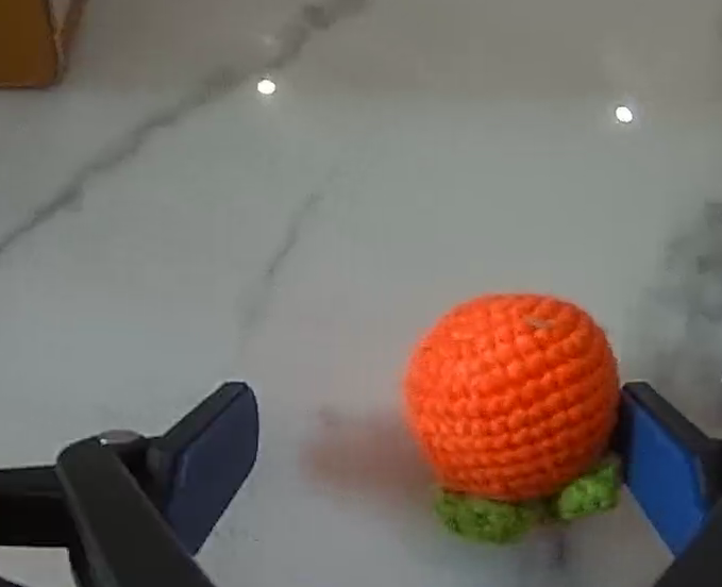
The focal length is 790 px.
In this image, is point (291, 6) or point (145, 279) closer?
point (145, 279)

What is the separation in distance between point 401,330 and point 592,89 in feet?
0.34

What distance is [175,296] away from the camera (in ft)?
0.61

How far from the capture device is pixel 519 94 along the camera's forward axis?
22.8 centimetres

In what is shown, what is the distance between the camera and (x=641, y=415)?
0.400ft

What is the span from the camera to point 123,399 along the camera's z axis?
0.573 ft

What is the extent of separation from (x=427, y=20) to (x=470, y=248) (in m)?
0.08

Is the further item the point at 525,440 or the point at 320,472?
the point at 320,472

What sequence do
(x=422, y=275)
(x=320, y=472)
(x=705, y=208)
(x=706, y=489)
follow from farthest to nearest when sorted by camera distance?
(x=705, y=208)
(x=422, y=275)
(x=320, y=472)
(x=706, y=489)

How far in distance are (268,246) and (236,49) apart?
65mm

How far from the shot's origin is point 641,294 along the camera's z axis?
204 mm

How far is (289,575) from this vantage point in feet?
0.54

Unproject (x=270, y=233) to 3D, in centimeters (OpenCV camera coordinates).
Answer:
(-2.3, -1.5, 19.7)

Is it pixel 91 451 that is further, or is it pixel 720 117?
pixel 720 117

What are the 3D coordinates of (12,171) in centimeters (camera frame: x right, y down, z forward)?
(-9.3, -3.0, 19.5)

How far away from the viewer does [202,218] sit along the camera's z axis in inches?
7.75

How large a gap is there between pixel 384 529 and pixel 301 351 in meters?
0.04

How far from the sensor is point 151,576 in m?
0.07

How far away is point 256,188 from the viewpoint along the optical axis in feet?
0.67

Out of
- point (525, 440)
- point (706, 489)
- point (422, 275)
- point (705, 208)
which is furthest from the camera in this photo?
point (705, 208)

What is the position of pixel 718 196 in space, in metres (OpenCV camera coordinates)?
(0.107, -0.028, 0.223)

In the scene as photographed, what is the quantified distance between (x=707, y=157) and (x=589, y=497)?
5.60 inches

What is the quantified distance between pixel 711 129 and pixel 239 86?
0.15m
